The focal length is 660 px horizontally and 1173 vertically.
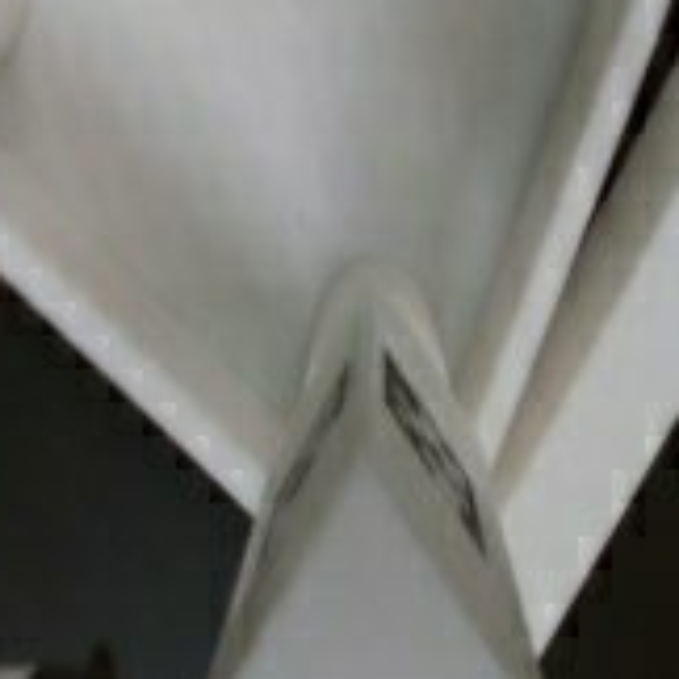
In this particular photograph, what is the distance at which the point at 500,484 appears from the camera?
154 mm

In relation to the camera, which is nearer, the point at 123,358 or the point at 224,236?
the point at 123,358

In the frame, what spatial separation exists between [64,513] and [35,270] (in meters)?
0.05

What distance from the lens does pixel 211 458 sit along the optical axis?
0.481 ft

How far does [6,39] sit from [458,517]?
0.423 ft

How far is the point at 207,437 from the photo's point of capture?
0.480 ft

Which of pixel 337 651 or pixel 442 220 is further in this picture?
pixel 442 220

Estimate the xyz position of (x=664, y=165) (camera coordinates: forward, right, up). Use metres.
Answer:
(0.146, 0.072, 0.022)

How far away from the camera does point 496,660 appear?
0.07 meters

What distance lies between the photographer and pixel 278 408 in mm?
173

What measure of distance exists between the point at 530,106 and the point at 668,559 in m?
0.08

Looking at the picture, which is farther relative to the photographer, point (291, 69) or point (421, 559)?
point (291, 69)

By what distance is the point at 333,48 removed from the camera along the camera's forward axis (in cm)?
16.2

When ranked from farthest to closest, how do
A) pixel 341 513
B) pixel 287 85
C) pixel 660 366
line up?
pixel 287 85, pixel 660 366, pixel 341 513

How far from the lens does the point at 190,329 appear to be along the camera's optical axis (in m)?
0.17

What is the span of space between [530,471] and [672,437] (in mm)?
53

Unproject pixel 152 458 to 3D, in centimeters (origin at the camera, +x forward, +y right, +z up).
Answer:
(17.9, -5.0, -1.8)

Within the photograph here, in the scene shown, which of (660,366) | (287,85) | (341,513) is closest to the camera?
(341,513)

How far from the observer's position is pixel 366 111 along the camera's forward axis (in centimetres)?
16.3

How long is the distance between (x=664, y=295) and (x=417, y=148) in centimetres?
5.9

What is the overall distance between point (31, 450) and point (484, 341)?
4.74 inches

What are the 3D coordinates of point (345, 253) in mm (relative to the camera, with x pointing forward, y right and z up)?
(168, 2, 12)

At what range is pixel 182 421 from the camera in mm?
146
